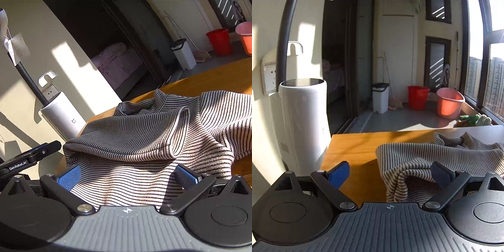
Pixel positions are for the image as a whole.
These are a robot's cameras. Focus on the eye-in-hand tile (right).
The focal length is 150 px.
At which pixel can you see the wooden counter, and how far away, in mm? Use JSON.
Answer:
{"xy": [354, 149], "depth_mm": 307}

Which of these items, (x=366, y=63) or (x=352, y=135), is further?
(x=366, y=63)

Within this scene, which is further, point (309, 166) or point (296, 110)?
point (309, 166)

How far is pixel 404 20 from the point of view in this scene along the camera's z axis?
1752mm

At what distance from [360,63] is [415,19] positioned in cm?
109.3

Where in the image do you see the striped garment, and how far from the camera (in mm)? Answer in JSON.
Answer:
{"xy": [438, 155], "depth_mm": 195}

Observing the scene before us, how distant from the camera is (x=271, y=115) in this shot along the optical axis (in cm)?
24.9

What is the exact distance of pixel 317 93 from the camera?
23.8 cm

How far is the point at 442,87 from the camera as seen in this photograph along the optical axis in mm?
2110

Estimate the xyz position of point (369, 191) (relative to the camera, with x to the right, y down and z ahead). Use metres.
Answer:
(-0.014, 0.098, 0.205)

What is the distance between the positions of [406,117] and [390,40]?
3.937 feet

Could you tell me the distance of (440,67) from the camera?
2008 mm

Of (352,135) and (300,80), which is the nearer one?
(300,80)

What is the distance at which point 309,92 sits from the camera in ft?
0.75

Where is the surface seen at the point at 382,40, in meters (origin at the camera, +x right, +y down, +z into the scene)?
(0.046, -1.294, 1.935)

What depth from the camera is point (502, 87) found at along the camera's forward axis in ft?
3.55

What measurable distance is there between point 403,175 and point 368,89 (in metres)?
2.12

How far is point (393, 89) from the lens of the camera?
85.32 inches

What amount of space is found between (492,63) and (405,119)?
4.268 ft
